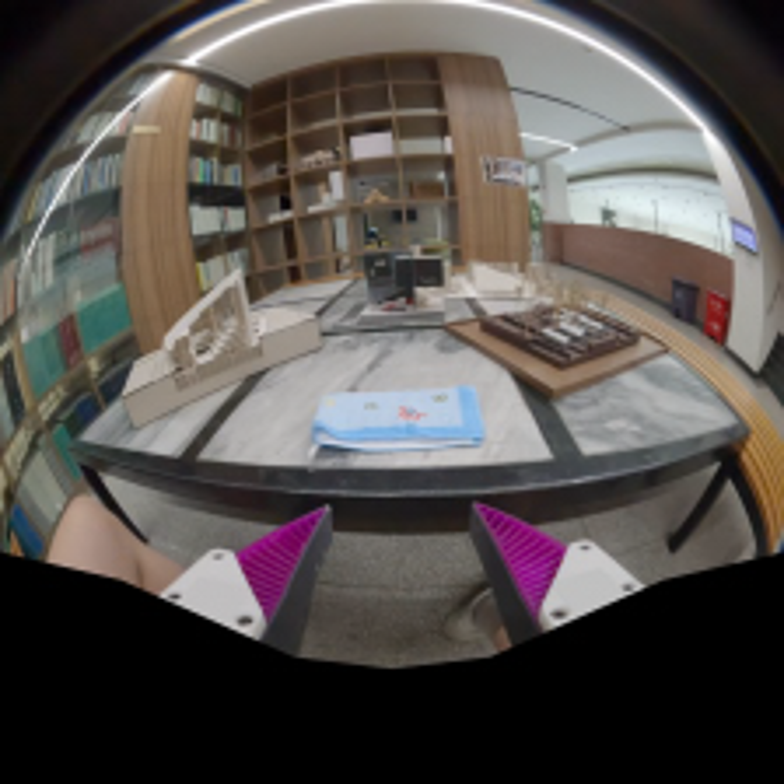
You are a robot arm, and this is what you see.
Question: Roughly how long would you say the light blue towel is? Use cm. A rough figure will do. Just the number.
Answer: 25

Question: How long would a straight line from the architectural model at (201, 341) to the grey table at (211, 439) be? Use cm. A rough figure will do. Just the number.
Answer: 36

